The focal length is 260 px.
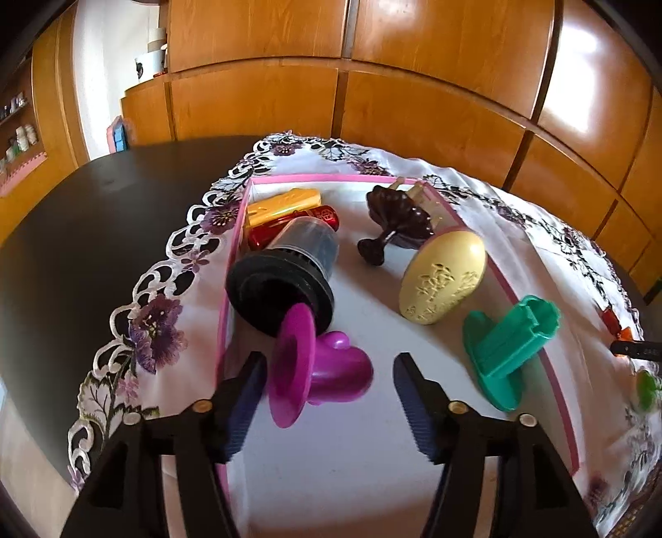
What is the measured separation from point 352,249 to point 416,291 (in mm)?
76

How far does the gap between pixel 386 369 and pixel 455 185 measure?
1.036 ft

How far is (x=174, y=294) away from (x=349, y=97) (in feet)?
1.371

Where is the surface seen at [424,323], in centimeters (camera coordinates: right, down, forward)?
(6.1, 2.2, 15.5)

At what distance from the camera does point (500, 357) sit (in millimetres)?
116

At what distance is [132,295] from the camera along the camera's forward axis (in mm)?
154

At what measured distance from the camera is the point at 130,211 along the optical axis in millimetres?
229

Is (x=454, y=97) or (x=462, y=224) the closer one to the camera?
(x=462, y=224)

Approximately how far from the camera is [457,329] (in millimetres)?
157

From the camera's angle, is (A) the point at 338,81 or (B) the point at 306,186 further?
(A) the point at 338,81

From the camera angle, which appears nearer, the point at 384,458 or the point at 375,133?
the point at 384,458

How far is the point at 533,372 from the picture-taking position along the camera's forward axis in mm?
119

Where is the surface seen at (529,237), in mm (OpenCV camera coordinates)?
(282, -72, 270)

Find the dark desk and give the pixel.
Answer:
(83,248)

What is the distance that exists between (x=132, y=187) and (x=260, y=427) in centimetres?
37.5

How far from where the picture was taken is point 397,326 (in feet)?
0.508

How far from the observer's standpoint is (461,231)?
0.108m

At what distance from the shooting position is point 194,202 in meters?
0.238
